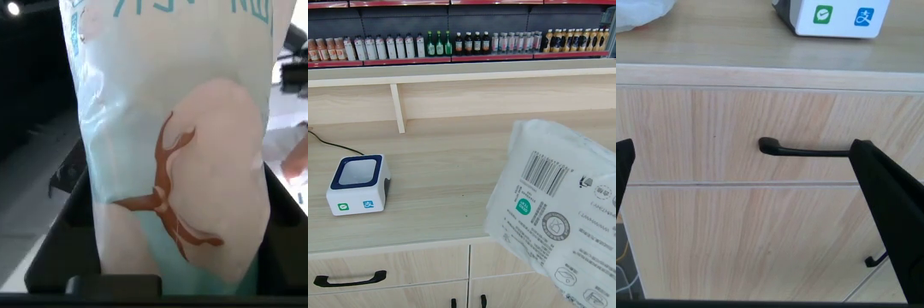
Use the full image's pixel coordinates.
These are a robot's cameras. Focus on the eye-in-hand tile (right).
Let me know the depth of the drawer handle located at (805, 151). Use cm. 29.7cm
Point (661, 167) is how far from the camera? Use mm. 293mm
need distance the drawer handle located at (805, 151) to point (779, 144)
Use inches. 1.0in
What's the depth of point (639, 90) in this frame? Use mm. 227mm
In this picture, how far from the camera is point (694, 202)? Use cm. 34.3cm
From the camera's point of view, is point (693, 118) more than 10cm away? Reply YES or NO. YES
